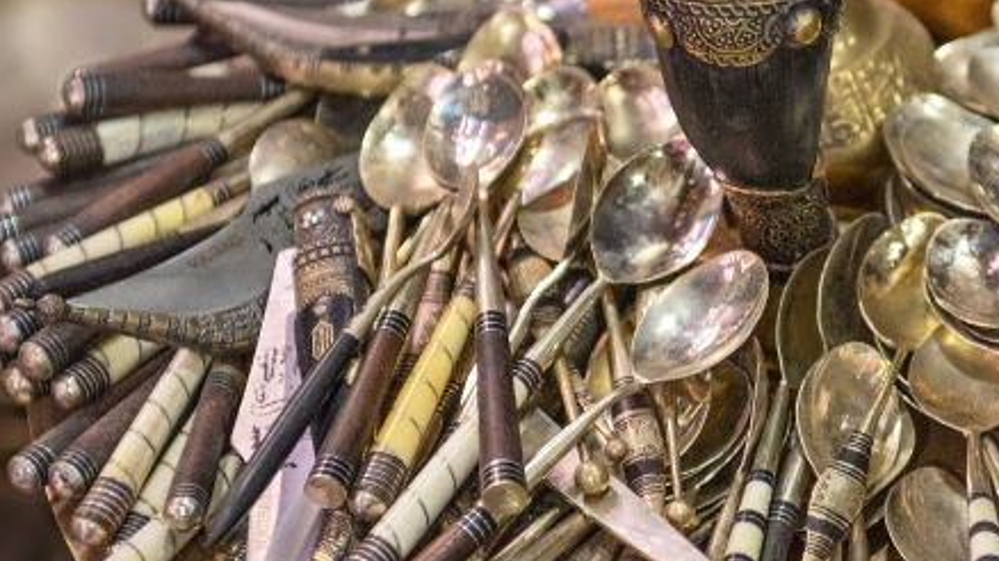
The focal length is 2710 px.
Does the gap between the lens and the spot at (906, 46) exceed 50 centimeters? Yep
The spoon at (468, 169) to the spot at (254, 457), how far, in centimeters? Around 12.9 centimeters
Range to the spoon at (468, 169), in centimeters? Around 92.7 centimeters
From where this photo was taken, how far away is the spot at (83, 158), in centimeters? Around 97.4 centimeters
